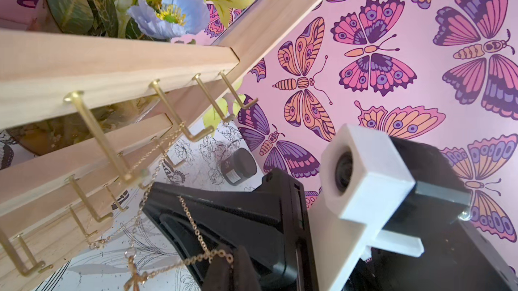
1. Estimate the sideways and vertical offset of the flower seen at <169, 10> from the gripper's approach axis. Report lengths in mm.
Move 55 mm to the left and 73 mm up.
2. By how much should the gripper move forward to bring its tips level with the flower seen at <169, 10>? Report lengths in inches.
6.6 in in the pointing direction.
